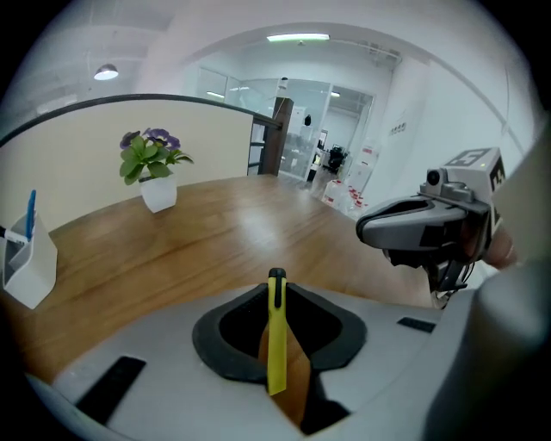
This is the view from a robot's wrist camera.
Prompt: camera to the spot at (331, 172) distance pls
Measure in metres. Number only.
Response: 4.000

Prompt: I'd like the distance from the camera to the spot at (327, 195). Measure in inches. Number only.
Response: 70.8

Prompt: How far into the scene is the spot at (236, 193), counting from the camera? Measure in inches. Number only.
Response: 12.4

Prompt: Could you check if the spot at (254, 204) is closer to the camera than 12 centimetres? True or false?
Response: false

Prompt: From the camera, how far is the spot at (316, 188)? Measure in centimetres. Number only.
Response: 295.6

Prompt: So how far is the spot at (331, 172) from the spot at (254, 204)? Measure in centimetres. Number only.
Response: 443.8

